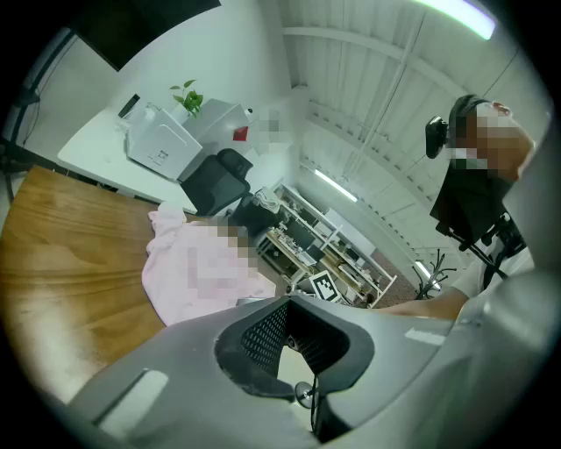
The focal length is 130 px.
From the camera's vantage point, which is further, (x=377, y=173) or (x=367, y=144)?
(x=377, y=173)

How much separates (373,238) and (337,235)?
115.6 cm

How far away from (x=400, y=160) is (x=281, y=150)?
6.653 ft

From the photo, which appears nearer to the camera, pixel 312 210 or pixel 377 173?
pixel 377 173

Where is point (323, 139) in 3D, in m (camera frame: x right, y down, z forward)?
(0.831, -1.804, 2.420)

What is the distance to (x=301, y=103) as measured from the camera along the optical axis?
5.593 feet

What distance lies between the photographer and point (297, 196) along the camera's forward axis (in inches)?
136.47

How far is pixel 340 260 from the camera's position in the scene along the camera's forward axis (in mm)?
2985

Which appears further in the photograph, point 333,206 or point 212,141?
point 333,206

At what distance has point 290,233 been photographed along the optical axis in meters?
2.834

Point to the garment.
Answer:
[166,262]

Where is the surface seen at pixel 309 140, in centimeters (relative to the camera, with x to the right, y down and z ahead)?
(60.4, -200.6, 276.5)

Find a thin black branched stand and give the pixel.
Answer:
[426,288]

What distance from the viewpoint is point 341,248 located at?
10.343 feet

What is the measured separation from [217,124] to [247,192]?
0.643 metres

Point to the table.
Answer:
(62, 262)

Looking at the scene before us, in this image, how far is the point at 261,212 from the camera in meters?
1.577

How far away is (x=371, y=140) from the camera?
1632 millimetres

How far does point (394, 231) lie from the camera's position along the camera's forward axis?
288.5cm

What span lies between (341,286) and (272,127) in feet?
11.084
